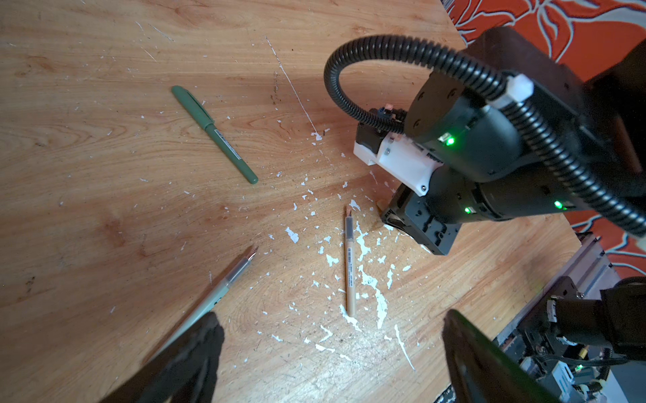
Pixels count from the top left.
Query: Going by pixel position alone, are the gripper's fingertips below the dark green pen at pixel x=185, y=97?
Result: yes
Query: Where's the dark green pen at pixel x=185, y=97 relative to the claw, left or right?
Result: left
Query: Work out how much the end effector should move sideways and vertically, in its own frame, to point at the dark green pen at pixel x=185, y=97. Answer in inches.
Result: left by 6.4, up by 2.5
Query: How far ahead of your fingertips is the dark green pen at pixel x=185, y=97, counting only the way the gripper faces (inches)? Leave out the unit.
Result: 8.8
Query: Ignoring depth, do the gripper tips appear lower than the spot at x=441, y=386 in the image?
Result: no
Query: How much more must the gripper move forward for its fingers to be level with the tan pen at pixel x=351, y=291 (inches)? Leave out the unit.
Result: 5.0
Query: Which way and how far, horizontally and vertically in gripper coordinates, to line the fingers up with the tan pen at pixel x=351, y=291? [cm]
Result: right by 2.9, down by 12.7
